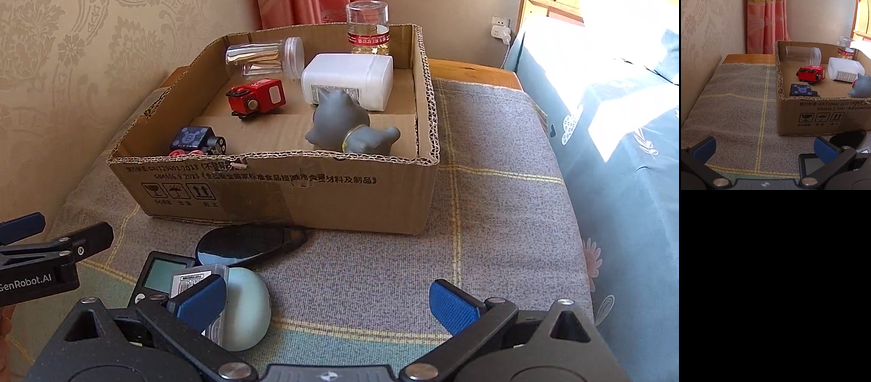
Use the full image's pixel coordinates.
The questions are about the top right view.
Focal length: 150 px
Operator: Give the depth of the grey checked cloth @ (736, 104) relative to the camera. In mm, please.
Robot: 273 mm
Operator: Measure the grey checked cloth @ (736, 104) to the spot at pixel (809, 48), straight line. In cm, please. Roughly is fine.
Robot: 23 cm
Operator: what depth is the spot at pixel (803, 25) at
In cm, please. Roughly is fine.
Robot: 130 cm
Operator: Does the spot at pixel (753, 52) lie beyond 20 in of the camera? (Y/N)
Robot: Y
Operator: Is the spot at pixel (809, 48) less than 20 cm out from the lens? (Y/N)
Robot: N
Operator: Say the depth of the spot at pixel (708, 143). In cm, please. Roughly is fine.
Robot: 11 cm
